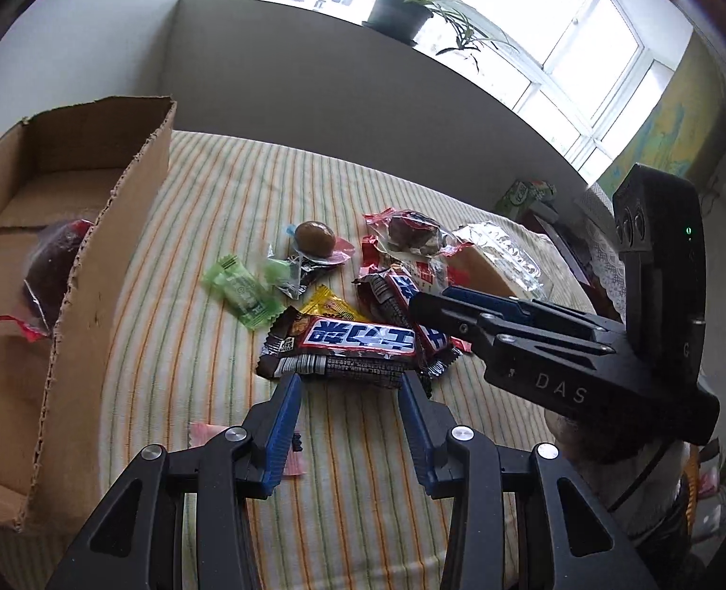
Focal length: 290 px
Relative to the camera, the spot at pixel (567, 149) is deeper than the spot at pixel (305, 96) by 1004 mm.
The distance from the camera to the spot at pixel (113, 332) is 102 mm.
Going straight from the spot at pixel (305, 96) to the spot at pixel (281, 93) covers 58 mm.
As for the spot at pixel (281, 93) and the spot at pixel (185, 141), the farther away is the spot at pixel (281, 93).
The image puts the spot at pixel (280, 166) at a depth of 248 mm.
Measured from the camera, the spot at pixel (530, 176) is 859 mm away.
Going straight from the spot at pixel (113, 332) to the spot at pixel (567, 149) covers 2446 mm.
